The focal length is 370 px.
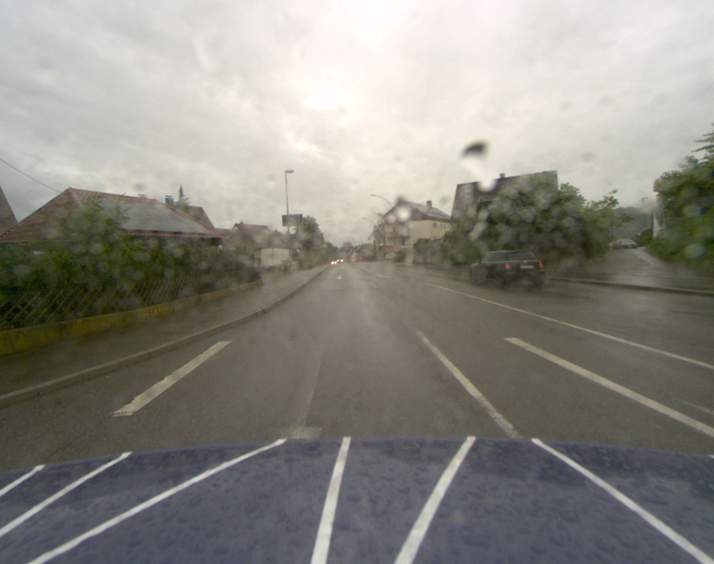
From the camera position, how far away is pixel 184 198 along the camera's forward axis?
43210 millimetres

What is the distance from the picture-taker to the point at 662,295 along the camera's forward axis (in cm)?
1136

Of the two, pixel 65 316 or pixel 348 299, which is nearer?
pixel 65 316

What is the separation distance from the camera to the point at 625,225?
43.5 m

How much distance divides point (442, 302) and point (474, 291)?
10.1 ft

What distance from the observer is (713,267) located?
546 inches

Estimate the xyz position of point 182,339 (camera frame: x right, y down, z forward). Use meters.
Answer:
(-3.40, 1.10, 7.18)

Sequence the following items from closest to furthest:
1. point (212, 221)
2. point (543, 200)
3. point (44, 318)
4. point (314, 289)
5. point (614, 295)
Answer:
1. point (44, 318)
2. point (614, 295)
3. point (314, 289)
4. point (543, 200)
5. point (212, 221)

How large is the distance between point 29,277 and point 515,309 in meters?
10.5

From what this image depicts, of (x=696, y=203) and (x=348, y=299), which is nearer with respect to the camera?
(x=348, y=299)

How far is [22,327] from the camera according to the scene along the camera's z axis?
6354mm

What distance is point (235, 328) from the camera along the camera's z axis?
8.21 metres

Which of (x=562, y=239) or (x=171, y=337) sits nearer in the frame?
(x=171, y=337)

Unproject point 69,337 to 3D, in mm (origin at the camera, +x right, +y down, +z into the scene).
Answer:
(-5276, 1006, 6708)

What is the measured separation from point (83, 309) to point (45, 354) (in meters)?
1.21

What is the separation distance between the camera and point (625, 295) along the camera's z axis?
11.6 metres

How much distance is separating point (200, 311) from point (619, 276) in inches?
666

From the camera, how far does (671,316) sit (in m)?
8.44

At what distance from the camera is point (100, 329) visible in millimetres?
7211

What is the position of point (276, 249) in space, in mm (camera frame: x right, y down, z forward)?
(-8153, -3321, 36562)

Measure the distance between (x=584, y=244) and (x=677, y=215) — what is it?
9612 millimetres

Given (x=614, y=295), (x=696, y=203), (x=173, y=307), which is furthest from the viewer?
(x=696, y=203)

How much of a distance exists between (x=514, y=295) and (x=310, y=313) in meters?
6.91
